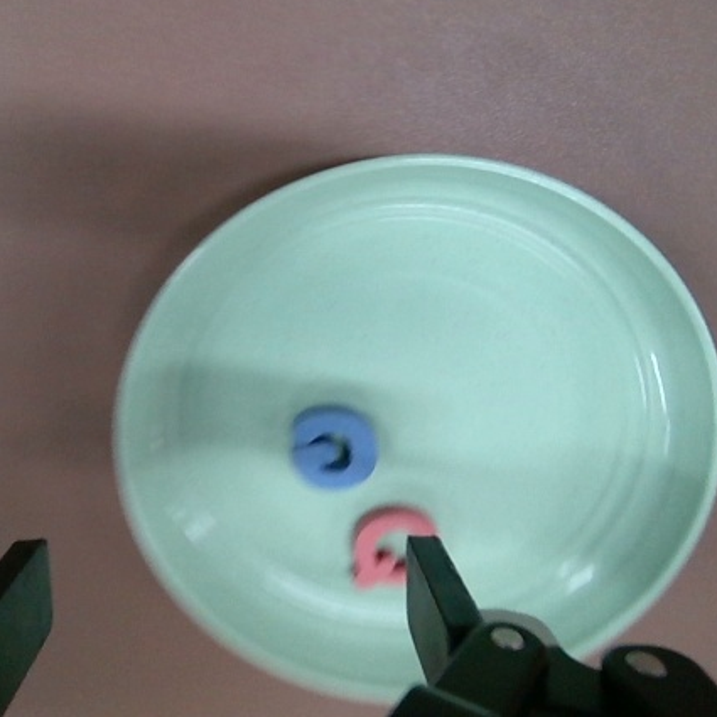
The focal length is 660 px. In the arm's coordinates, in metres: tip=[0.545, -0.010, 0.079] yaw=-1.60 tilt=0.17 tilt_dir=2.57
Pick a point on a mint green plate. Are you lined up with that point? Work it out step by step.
Mint green plate: at (606, 277)
Where the gripper would land: (257, 423)
Error right in the image ≈ 0.114 m
Error up in the image ≈ 0.056 m
Image right, in the arm's axes = (cos(yaw), sin(yaw)) = (cos(-1.60), sin(-1.60)) = (-0.029, -1.000)
Image up, in the arm's axes = (-sin(yaw), cos(yaw)) = (1.000, -0.029)
Move = error right × image right + error up × image up = 0.114 × (-0.029, -1.000) + 0.056 × (1.000, -0.029) = (0.053, -0.116) m
Target = tip + move = (0.545, -0.010) + (0.053, -0.116) = (0.598, -0.126) m
Distance to move = √(0.053² + (-0.116)²) = 0.128 m
Lined up (within 0.02 m)? 0.128 ≥ 0.02, so no
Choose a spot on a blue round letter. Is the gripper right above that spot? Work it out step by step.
Blue round letter: at (331, 446)
Where the gripper would land: (257, 423)
Error right in the image ≈ 0.027 m
Error up in the image ≈ -0.006 m
Image right, in the arm's axes = (cos(yaw), sin(yaw)) = (cos(-1.60), sin(-1.60)) = (-0.029, -1.000)
Image up, in the arm's axes = (-sin(yaw), cos(yaw)) = (1.000, -0.029)
Move = error right × image right + error up × image up = 0.027 × (-0.029, -1.000) + (-0.006) × (1.000, -0.029) = (-0.007, -0.027) m
Target = tip + move = (0.545, -0.010) + (-0.007, -0.027) = (0.538, -0.037) m
Distance to move = √((-0.007)² + (-0.027)²) = 0.028 m
Lined up (within 0.02 m)? 0.028 ≥ 0.02, so no
